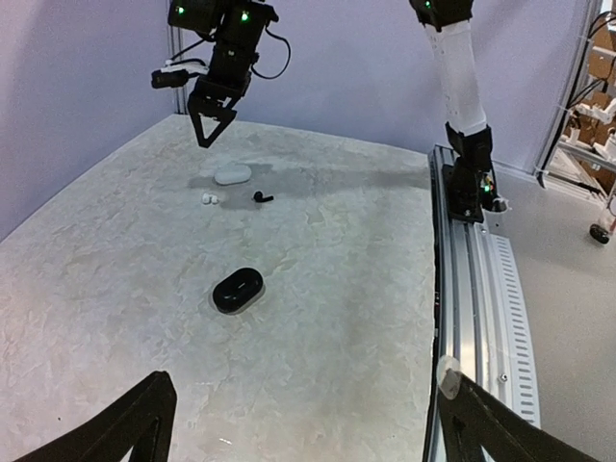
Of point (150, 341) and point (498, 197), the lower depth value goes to point (150, 341).
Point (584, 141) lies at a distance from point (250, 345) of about 136.5 centimetres.
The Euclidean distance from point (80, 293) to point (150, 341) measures 13.8 centimetres.
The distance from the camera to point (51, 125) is 49.2 centimetres.
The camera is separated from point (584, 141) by 92.4 centimetres.
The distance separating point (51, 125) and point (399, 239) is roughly 68.1 centimetres.
